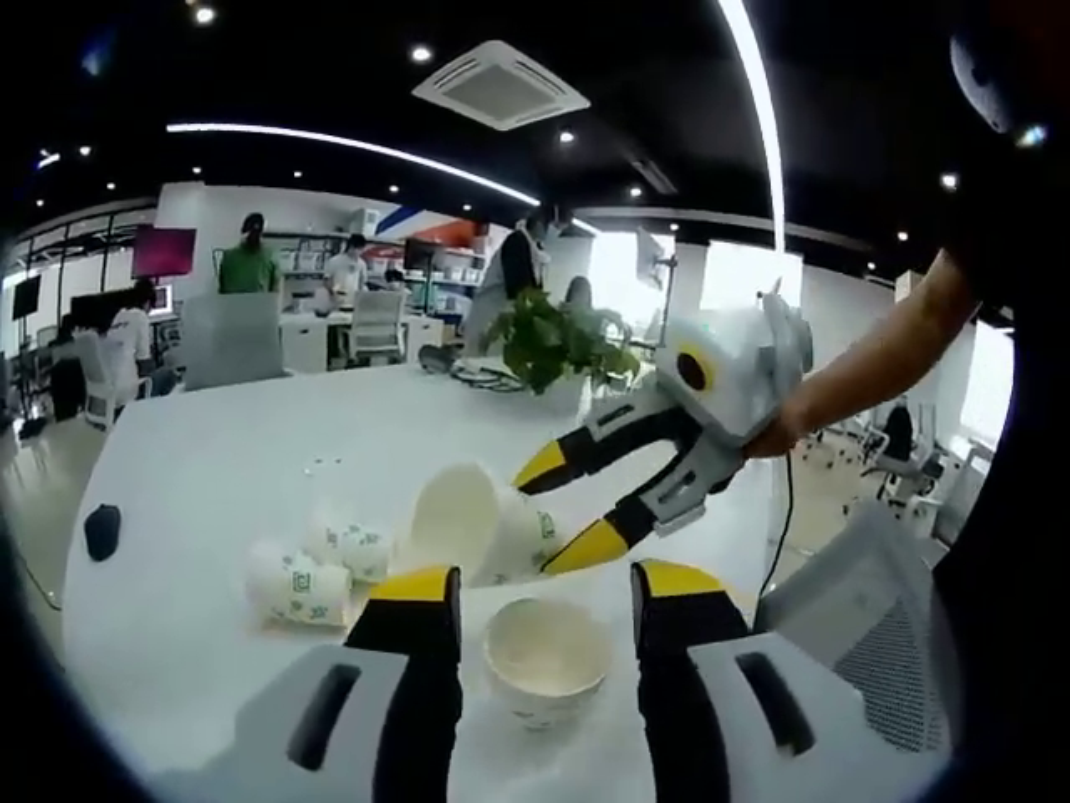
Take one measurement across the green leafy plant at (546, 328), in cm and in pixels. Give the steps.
True size ~ 30.3 cm
Edge pixels: (516, 300), (603, 381)
Apparent size = sqrt((603 - 516)**2 + (381 - 300)**2) = 119 px
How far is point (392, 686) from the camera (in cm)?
4.5
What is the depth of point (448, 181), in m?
4.82
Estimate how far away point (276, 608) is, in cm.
18.5
